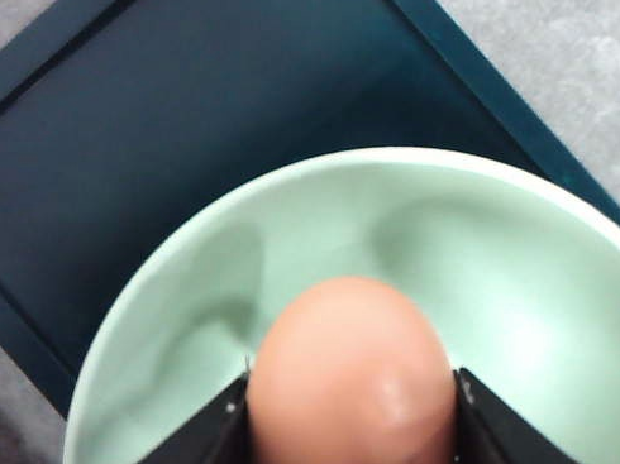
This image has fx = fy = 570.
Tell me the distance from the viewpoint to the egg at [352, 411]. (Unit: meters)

~0.093 m.

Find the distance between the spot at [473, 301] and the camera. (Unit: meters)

~0.158 m.

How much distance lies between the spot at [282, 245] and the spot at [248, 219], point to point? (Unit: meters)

~0.020 m.

